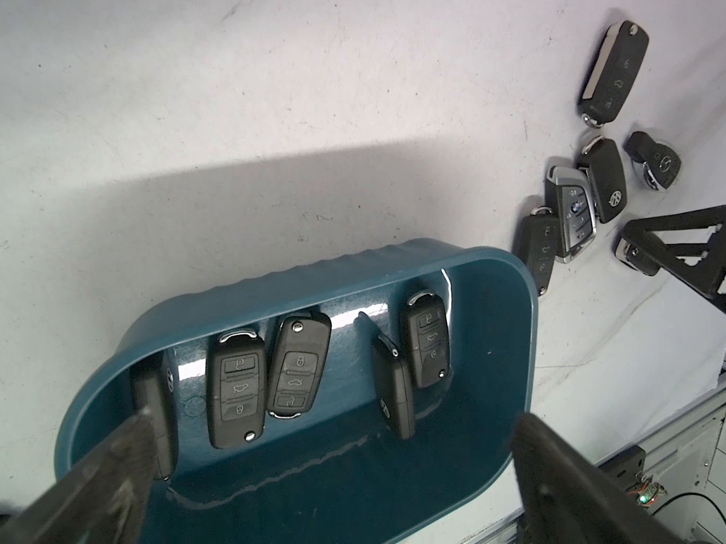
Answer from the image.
Would the NumPy slice img[:, img.shape[1] // 2:] include the car key at <237, 368>?
No.
To extend this photo's scene beyond the car key at <237, 368>, continuing away from the gripper, should I add canvas on the right or left edge?
Left.
